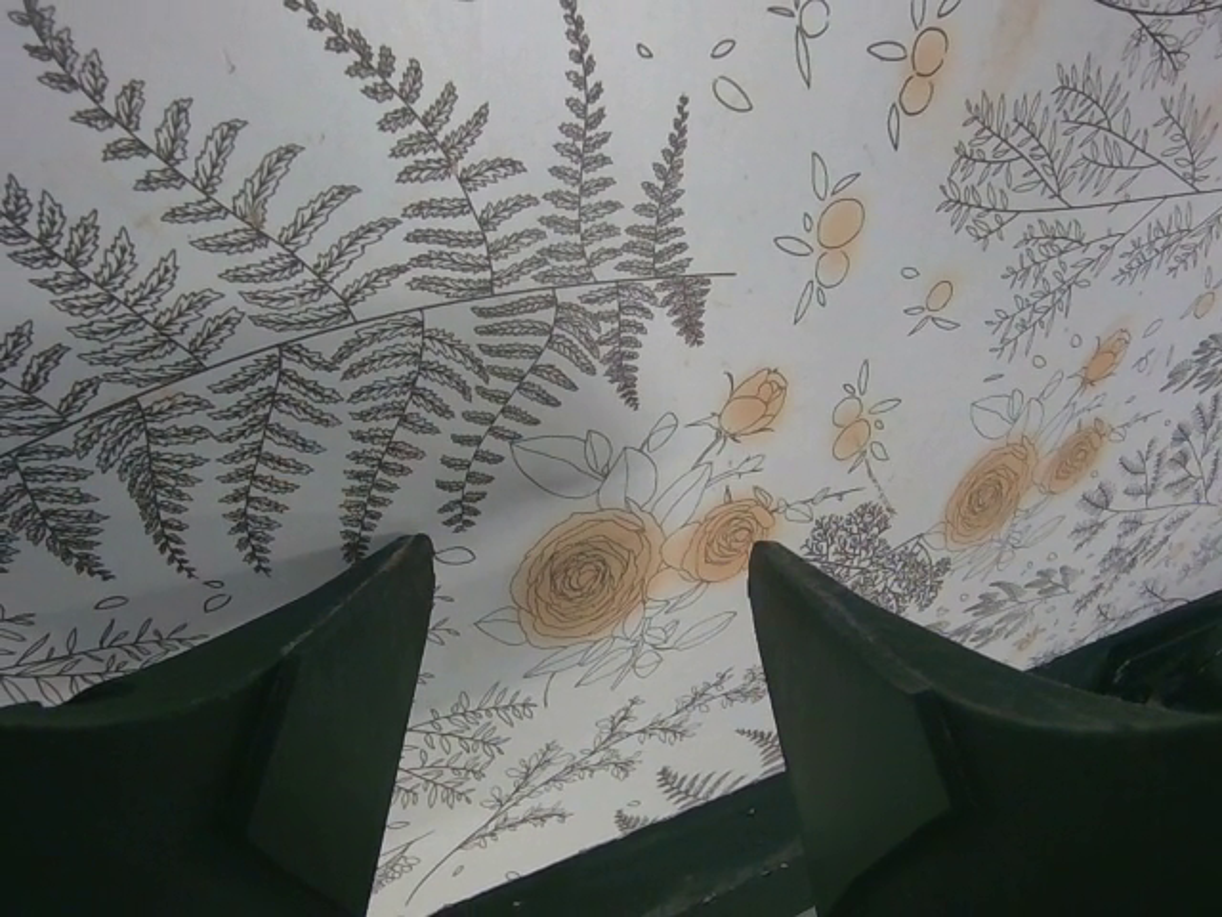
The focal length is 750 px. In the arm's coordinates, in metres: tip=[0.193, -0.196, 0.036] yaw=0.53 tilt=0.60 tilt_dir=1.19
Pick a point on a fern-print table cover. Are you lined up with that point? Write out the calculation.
Fern-print table cover: pixel (604, 297)
Where the gripper would land if lowered straight down: (547, 507)
Offset right in the picture ≈ 0.013 m
Offset up in the picture ≈ 0.046 m
Picture right, in the arm's axes = (cos(yaw), sin(yaw)) = (cos(0.53), sin(0.53)) = (0.863, 0.506)
Picture up, in the arm's axes = (-sin(yaw), cos(yaw)) = (-0.506, 0.863)
Move = offset right · picture right + offset up · picture up = 0.013 · (0.863, 0.506) + 0.046 · (-0.506, 0.863) = (-0.012, 0.046) m
Goal = tip + move = (0.193, -0.196) + (-0.012, 0.046) = (0.181, -0.150) m
Length of the move = √((-0.012)² + 0.046²) = 0.048 m
Lined up (within 0.02 m)? 0.048 ≥ 0.02, so no
